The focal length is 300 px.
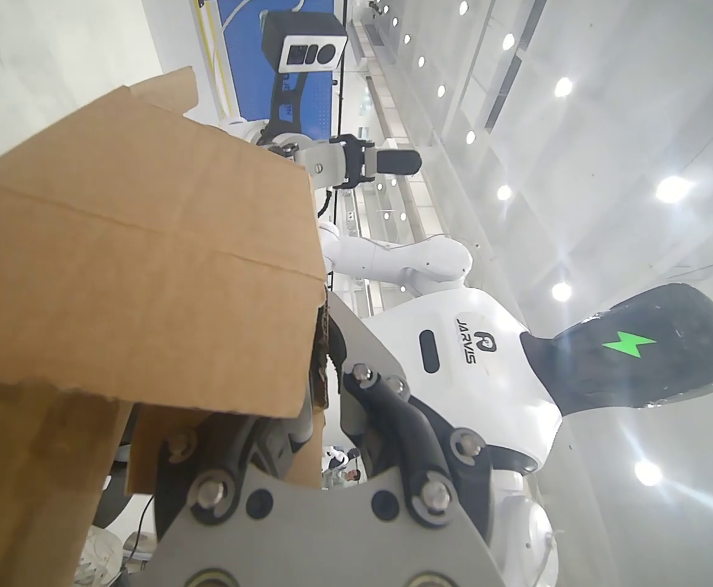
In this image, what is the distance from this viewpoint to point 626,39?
330.3 centimetres

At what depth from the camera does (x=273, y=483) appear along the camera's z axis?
0.059 meters

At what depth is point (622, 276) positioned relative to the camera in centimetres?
361.7

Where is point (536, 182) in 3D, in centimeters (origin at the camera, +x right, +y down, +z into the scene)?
(268.4, -166.2, 458.3)

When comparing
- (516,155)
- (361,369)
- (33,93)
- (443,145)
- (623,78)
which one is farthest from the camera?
(443,145)

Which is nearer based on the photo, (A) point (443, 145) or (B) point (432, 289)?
(B) point (432, 289)

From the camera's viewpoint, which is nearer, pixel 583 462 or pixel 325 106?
pixel 325 106

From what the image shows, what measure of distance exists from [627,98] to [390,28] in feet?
18.764

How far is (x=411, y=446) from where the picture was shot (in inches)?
2.67

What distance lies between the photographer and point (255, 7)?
2115 millimetres

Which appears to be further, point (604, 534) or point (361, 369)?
point (604, 534)

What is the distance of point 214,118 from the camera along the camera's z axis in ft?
7.965

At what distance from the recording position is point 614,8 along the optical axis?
3327mm

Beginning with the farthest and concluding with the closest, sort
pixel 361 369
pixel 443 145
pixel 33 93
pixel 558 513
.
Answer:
pixel 443 145 > pixel 558 513 > pixel 33 93 > pixel 361 369

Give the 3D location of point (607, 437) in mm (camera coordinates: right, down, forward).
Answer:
(2959, 1683, 3534)

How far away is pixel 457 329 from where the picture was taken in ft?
1.475

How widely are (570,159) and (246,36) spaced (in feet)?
13.829

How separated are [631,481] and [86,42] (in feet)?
16.749

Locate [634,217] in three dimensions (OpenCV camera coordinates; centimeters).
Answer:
(318.4, -87.6, 349.9)

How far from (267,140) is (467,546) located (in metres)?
0.339

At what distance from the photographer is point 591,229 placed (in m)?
3.935

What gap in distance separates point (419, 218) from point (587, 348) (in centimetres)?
583.4

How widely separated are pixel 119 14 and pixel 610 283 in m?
4.804
